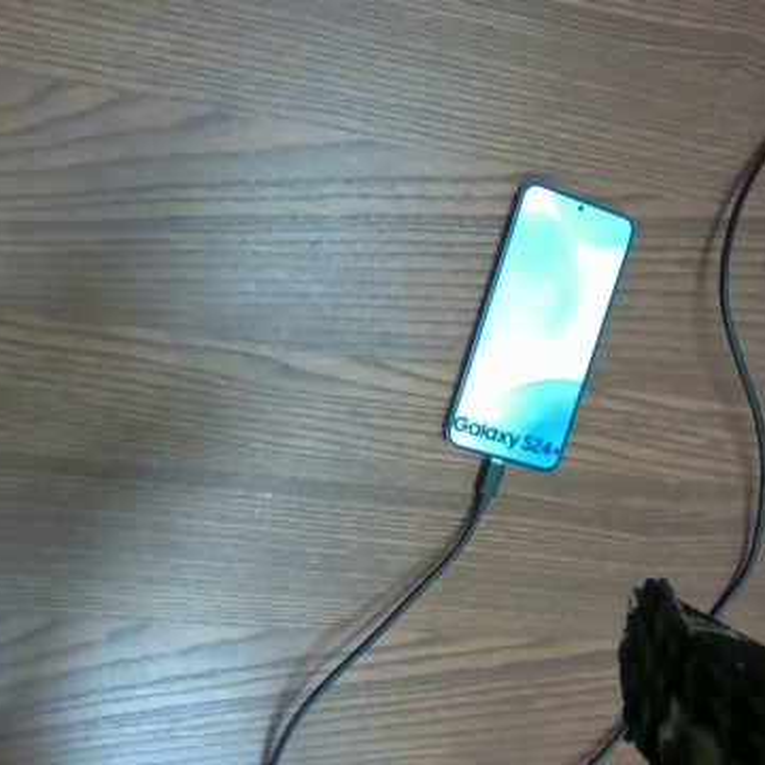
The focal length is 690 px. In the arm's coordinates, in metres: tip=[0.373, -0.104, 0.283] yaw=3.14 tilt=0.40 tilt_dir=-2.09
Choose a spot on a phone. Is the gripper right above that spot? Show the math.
Phone: pixel (568, 236)
Going straight down, the gripper lands at: (196, 387)
Gap right in the image ≈ 0.212 m
Gap up in the image ≈ 0.087 m
Image right, in the arm's axes = (cos(yaw), sin(yaw)) = (cos(3.14), sin(3.14)) = (-1.000, 0.002)
Image up, in the arm's axes = (-sin(yaw), cos(yaw)) = (-0.002, -1.000)
Move = gap right × image right + gap up × image up = 0.212 × (-1.000, 0.002) + 0.087 × (-0.002, -1.000) = (-0.212, -0.087) m
Goal = tip + move = (0.373, -0.104) + (-0.212, -0.087) = (0.161, -0.191) m
Distance to move = √((-0.212)² + (-0.087)²) = 0.229 m
Lined up (within 0.02 m)? 0.229 ≥ 0.02, so no
